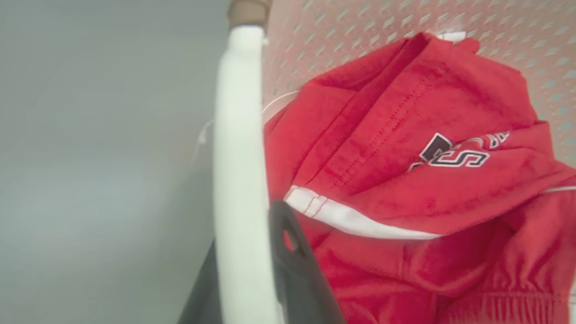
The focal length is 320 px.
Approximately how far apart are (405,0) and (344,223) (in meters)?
0.139

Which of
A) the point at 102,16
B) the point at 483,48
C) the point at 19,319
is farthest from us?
the point at 102,16

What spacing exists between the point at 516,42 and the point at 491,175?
0.119m

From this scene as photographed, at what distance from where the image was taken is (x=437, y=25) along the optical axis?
22.8 centimetres

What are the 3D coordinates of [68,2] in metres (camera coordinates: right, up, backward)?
(-0.249, 0.183, -0.358)

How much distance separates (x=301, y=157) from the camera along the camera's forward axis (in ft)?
0.664

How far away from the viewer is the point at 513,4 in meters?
0.214

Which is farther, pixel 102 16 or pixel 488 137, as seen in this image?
pixel 102 16

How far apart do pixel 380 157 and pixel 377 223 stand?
0.146 ft

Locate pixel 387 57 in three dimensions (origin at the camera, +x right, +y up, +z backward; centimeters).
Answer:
(6.7, 7.0, -22.8)

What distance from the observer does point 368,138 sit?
0.655 feet

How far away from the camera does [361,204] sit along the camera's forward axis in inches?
7.09

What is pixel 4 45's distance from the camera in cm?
30.9

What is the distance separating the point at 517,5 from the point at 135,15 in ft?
1.079

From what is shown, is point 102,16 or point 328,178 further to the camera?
point 102,16

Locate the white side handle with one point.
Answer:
(240,153)

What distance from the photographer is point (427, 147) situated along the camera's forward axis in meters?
0.209

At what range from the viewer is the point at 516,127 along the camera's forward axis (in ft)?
0.723
